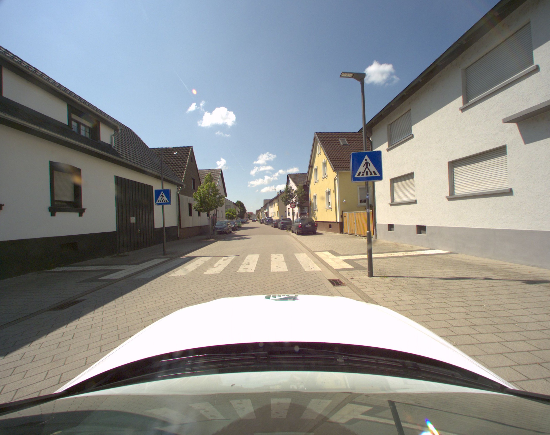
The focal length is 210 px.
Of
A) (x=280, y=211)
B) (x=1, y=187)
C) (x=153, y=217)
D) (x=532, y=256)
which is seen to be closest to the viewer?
(x=532, y=256)

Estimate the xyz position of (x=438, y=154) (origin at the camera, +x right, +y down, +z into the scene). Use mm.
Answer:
(6278, -2385, 7802)

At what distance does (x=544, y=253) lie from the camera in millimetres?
4910

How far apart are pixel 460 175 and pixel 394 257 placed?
12.0 feet

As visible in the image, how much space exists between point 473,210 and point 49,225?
1449 cm

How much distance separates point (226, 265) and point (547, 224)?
341 inches

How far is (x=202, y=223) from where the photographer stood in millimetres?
24400

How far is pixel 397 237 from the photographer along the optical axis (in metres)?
10.4

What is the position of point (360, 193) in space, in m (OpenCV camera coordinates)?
(7.25, -2.01, 17.26)

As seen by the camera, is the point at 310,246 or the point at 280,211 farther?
the point at 280,211

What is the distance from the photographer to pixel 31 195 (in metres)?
6.98

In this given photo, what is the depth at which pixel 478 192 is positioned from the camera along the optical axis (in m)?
6.51

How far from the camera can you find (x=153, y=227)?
13900 millimetres

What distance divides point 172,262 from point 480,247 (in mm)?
10974

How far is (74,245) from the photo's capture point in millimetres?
8508

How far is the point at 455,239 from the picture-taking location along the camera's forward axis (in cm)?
725

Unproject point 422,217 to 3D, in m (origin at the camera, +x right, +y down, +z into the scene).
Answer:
(6.34, 0.00, 8.72)

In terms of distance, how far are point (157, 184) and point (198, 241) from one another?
5.11 metres

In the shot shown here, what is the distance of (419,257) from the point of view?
22.3ft

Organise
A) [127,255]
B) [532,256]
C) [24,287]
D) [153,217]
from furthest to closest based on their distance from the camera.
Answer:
[153,217] → [127,255] → [24,287] → [532,256]

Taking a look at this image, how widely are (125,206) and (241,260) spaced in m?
8.00

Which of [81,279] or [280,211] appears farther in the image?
[280,211]

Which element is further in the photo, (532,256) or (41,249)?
(41,249)
